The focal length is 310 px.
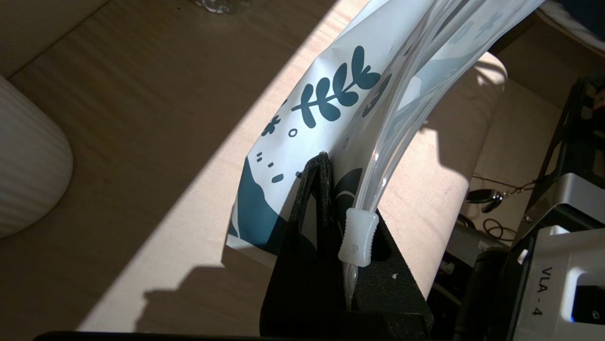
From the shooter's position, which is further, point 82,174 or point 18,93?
point 82,174

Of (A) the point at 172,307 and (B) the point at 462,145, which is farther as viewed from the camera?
(B) the point at 462,145

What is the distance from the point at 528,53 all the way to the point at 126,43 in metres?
1.532

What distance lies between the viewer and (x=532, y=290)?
1.230 ft

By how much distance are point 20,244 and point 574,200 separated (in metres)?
0.581

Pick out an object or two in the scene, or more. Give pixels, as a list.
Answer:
- white zip slider [358, 235]

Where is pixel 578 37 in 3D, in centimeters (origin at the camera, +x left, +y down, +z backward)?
(-100.1, -49.5, -113.0)

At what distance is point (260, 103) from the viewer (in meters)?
0.255

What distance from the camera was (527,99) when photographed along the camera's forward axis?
1412mm

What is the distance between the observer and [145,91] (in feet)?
0.765

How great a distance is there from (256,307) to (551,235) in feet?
1.299

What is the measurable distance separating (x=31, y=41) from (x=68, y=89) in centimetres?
3.7

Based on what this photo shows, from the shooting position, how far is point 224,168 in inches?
9.03

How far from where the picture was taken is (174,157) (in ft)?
0.730

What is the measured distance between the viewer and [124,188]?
207mm

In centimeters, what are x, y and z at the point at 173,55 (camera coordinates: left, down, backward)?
(10.7, -9.5, -24.9)

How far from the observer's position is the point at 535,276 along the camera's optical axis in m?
0.381

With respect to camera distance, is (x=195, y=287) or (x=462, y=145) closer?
(x=195, y=287)
